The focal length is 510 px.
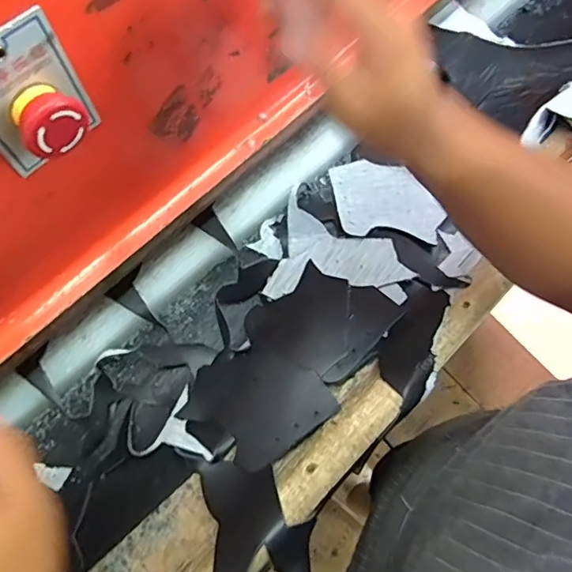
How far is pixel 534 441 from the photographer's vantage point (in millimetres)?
267

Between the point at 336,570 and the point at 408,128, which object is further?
the point at 336,570

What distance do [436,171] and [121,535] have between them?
15.17 inches

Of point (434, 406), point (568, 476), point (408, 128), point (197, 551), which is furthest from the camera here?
point (434, 406)

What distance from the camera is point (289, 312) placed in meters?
0.497

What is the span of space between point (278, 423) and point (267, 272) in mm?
154

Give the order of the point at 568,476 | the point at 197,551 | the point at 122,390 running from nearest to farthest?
the point at 568,476 → the point at 197,551 → the point at 122,390

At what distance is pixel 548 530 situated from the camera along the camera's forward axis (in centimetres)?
23.2

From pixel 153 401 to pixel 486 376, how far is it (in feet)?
3.587

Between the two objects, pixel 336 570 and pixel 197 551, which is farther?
pixel 336 570

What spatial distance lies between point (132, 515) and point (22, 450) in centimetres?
19.2

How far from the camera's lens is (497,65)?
0.600m

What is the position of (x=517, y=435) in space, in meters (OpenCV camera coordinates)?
(0.126, 0.082, 0.279)

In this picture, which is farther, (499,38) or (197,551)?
(499,38)

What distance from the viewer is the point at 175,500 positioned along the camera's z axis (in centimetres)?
44.6

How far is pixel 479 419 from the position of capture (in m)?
0.597

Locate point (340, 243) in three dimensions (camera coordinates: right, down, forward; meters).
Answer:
(0.056, -0.043, 0.527)

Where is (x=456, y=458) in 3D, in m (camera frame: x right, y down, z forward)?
(0.119, 0.121, 0.359)

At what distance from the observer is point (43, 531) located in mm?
267

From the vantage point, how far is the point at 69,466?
46.8 cm

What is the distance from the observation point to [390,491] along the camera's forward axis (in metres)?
0.652

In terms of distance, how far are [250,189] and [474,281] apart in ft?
0.788

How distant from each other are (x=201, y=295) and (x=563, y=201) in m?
0.333
